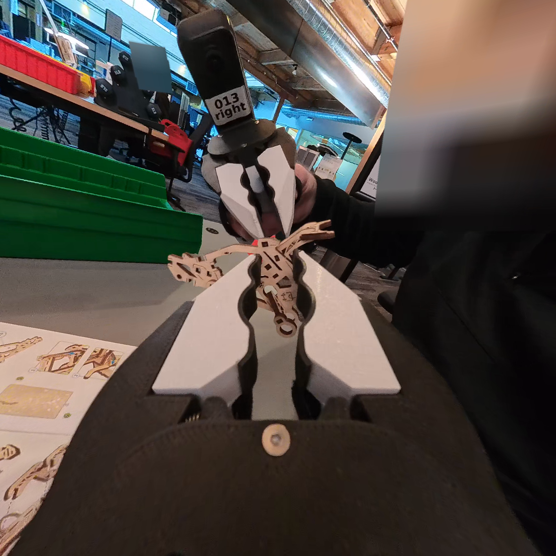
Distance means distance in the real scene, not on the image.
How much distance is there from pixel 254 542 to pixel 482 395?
28.5 cm

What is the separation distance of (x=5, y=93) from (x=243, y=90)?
1733mm

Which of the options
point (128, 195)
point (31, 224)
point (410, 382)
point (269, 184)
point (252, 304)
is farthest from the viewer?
point (128, 195)

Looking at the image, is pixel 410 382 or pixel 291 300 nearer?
pixel 410 382

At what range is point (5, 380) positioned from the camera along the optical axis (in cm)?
17.6

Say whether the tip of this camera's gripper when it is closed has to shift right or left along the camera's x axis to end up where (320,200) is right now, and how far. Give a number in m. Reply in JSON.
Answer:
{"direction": "right", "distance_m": 0.059}

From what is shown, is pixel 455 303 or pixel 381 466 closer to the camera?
pixel 381 466

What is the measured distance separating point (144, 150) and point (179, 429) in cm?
254.3

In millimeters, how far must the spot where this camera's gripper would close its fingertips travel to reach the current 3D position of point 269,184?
65

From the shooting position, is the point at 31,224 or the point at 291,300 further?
the point at 31,224

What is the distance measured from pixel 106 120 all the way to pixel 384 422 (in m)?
1.753

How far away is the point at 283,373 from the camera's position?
302 mm

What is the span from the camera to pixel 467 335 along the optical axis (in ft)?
0.815

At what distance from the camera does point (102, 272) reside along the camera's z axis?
1.048 ft

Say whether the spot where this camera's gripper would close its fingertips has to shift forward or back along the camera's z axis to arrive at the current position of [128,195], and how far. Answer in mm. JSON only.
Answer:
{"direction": "forward", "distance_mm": 316}

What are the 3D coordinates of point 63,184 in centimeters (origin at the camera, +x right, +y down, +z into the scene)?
(-37.0, -16.2, 40.3)

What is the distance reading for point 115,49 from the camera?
4409 millimetres

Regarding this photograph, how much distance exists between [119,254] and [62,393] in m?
0.212

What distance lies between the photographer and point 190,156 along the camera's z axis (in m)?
2.235

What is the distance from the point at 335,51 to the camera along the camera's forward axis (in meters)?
3.526

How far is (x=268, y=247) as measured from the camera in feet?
0.466

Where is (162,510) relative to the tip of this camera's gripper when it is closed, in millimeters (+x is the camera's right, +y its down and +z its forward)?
(-20, 56, -111)

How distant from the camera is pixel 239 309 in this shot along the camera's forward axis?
9.0 cm

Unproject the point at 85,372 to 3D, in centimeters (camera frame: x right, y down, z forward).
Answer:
(-16.9, 8.3, 20.4)

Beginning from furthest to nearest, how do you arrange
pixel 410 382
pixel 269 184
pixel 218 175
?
pixel 218 175 → pixel 269 184 → pixel 410 382

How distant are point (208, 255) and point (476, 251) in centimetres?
30.2

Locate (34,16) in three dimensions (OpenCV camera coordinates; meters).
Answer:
(-4.267, -4.592, 4.089)
